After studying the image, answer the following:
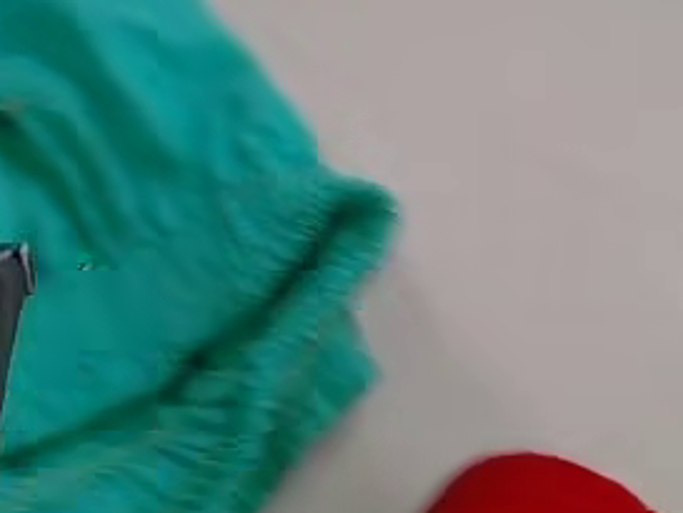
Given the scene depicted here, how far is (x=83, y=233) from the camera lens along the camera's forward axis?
197 millimetres

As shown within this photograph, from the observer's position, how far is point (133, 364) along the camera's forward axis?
18.0 centimetres

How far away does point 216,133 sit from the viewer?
19.8 centimetres

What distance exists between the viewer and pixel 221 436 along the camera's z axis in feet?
0.57

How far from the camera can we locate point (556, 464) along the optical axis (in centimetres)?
15.2

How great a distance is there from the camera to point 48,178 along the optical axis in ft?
0.67

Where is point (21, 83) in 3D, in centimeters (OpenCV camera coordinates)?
(-7.0, -3.8, 21.3)

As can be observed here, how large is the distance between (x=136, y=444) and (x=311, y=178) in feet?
0.19

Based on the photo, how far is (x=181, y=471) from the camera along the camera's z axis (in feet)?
0.55

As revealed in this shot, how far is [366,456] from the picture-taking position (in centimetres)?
18.7

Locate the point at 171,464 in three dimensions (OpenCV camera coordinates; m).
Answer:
(-0.029, 0.035, 0.167)

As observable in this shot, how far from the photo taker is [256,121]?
20.0cm

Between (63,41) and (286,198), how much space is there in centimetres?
6.8

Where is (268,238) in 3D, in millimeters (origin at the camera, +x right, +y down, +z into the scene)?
(-14, -3, 185)
